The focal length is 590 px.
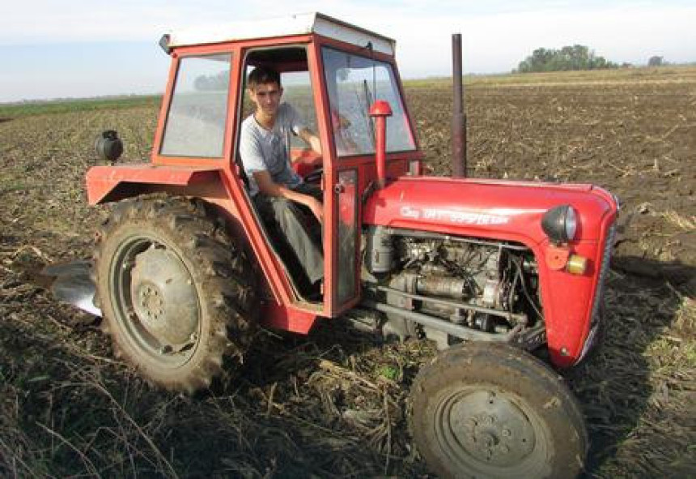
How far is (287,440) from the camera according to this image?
10.1ft

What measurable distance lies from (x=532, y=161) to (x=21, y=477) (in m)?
9.63

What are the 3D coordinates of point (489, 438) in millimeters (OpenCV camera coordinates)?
(658, 924, 2754)

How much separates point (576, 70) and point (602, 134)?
70893 mm

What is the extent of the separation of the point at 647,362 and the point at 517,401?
1722mm

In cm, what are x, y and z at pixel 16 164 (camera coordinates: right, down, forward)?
(-804, -181, 1434)

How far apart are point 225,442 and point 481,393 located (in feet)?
4.40

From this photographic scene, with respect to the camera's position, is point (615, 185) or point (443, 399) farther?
point (615, 185)

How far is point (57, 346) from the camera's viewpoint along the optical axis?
3879mm

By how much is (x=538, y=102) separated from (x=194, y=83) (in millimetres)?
22653

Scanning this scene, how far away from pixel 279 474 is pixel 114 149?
241 centimetres

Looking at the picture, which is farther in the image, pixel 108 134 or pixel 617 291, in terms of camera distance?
pixel 617 291

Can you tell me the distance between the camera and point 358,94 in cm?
355

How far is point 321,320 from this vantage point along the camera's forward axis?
4121 mm

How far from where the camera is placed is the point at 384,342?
4.13m

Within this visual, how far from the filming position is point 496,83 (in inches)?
2048

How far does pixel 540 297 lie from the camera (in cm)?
306

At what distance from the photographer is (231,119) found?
3359 millimetres

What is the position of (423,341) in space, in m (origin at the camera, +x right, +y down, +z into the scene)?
(0.53, 0.71, 4.11)

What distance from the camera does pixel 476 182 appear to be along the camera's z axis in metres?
3.34

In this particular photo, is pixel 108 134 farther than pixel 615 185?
No

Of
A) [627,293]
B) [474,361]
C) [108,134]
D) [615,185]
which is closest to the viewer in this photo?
[474,361]

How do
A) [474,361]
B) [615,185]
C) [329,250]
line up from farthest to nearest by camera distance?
[615,185] → [329,250] → [474,361]
